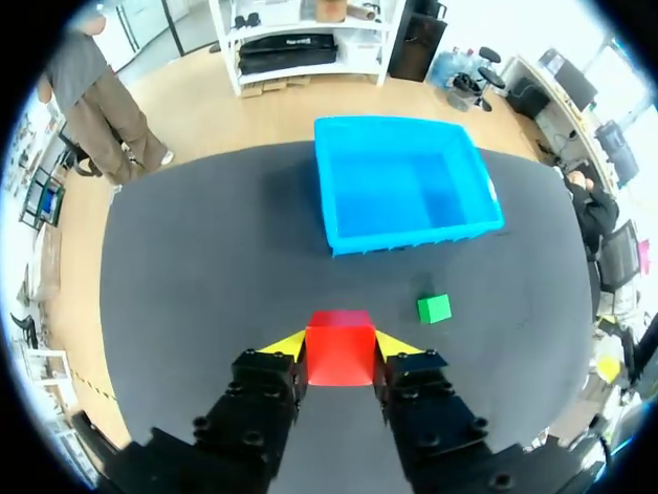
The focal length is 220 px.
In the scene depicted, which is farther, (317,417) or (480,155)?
(480,155)

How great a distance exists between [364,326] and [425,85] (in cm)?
211.5

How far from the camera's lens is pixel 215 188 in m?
0.29

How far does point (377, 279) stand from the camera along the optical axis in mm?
264

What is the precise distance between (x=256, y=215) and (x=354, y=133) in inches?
6.68

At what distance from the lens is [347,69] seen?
1214 mm

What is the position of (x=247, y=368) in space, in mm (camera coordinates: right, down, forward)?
(-33, 48, 73)

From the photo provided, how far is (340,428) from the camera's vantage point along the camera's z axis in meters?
0.21

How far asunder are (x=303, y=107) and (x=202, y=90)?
3.584ft

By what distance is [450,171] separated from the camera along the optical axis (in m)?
0.31

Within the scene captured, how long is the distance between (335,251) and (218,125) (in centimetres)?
154.4

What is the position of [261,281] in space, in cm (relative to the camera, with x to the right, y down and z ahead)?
(-8.3, 4.2, 26.1)

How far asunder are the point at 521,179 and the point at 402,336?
0.42 meters

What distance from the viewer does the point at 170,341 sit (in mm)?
224

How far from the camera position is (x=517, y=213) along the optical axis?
0.989 feet

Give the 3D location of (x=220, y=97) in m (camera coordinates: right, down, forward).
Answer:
(-0.901, -1.219, 1.333)

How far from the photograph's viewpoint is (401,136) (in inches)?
10.70

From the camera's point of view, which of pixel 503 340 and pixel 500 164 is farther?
pixel 500 164

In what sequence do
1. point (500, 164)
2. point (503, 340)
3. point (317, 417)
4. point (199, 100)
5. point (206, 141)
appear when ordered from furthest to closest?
point (199, 100)
point (206, 141)
point (500, 164)
point (503, 340)
point (317, 417)

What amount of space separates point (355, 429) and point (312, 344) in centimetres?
22.5

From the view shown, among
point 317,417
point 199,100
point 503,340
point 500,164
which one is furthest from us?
point 199,100

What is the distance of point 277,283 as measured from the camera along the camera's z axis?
261mm
